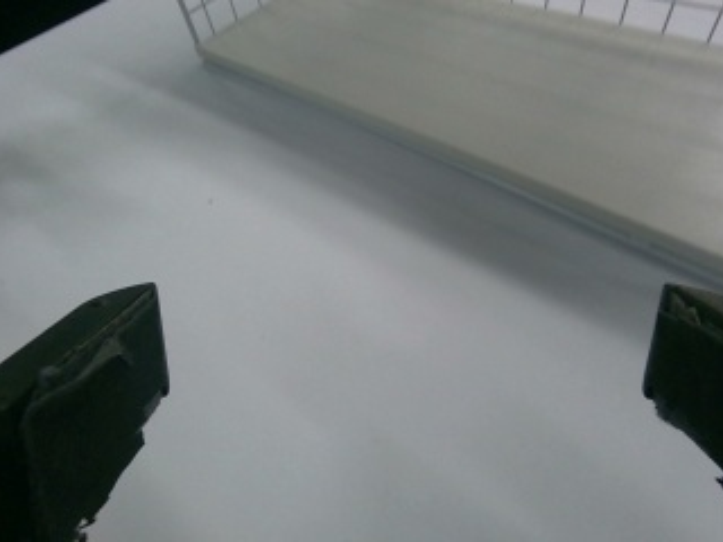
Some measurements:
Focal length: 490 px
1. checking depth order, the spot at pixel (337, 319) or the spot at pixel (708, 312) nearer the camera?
spot at pixel (708, 312)
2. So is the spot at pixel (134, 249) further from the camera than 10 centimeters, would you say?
yes
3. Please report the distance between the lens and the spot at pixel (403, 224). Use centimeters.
25.1
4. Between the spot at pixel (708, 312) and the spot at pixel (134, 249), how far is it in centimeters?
26.3
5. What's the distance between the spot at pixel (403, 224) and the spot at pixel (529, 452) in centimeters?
12.3
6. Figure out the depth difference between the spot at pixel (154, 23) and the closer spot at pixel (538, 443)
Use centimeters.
26.0
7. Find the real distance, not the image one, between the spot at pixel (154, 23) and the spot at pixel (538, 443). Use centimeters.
46.1
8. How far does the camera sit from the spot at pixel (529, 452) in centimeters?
17.7
